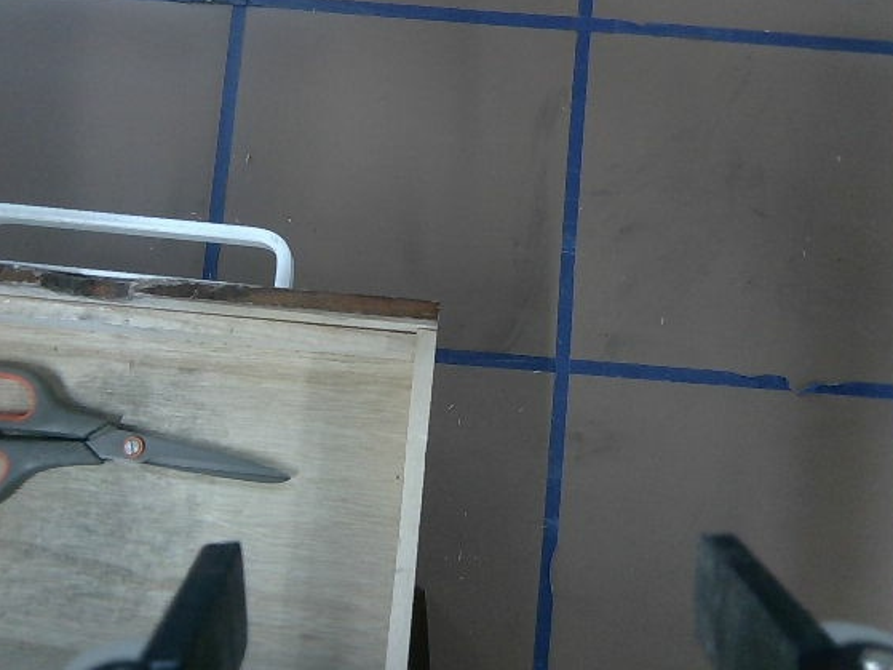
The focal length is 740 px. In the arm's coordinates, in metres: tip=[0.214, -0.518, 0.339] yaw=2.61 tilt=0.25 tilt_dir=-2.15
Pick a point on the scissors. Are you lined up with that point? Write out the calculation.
Scissors: at (51, 434)
Where the gripper would land: (428, 446)
Error right in the image ≈ -0.194 m
Error up in the image ≈ 0.019 m
Image right, in the arm's axes = (cos(yaw), sin(yaw)) = (cos(2.61), sin(2.61)) = (-0.862, 0.507)
Image up, in the arm's axes = (-sin(yaw), cos(yaw)) = (-0.507, -0.862)
Move = error right × image right + error up × image up = -0.194 × (-0.862, 0.507) + 0.019 × (-0.507, -0.862) = (0.158, -0.115) m
Target = tip + move = (0.214, -0.518) + (0.158, -0.115) = (0.372, -0.633) m
Length of the move = √(0.158² + (-0.115)²) = 0.195 m
Lined up (within 0.02 m)? 0.195 ≥ 0.02, so no
